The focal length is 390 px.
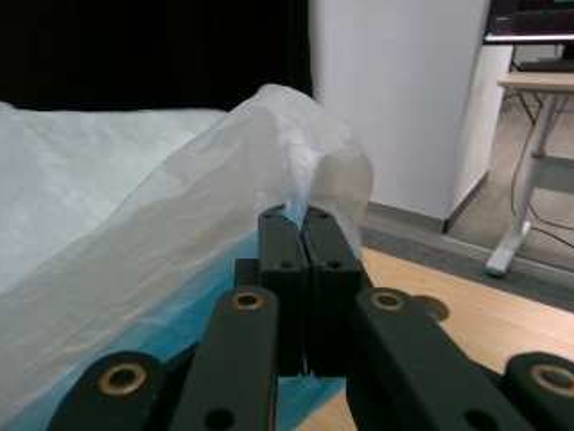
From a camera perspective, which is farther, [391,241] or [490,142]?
[490,142]

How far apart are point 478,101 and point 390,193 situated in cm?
54.6

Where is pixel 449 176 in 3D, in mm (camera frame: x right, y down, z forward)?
(719, -172, 1790)

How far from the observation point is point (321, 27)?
6.011 ft

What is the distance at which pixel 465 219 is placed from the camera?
1.981 m

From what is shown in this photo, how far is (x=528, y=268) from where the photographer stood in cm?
162.2

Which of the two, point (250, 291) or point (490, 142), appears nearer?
point (250, 291)

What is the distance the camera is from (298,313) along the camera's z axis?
0.260 ft

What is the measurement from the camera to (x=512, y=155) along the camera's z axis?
9.220 ft

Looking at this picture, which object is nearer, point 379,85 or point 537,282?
point 537,282

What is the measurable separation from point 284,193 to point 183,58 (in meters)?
1.607

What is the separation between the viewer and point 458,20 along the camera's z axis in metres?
1.544

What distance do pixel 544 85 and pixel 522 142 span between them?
2.093 m

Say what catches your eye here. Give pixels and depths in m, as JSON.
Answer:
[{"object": "monitor", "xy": [565, 18], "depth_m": 1.439}]

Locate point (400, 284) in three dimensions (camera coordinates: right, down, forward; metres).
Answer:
(0.144, 0.088, 0.508)

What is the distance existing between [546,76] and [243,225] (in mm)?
1577

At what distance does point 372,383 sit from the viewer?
7.0cm

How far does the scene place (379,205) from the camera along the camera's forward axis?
2007 millimetres
